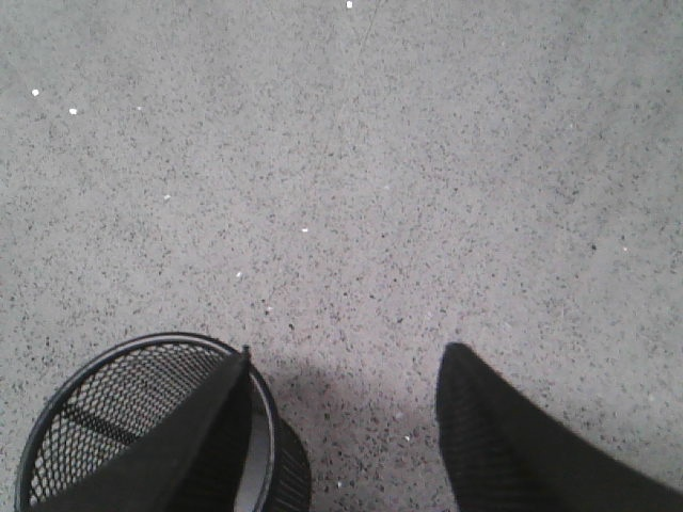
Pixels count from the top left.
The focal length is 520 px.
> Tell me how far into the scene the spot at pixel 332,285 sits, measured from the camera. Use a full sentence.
The spot at pixel 332,285 appears at a camera distance of 31.4 centimetres.
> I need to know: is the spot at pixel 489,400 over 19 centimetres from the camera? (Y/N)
N.
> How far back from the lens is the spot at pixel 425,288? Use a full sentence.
The spot at pixel 425,288 is at a depth of 30.8 centimetres.
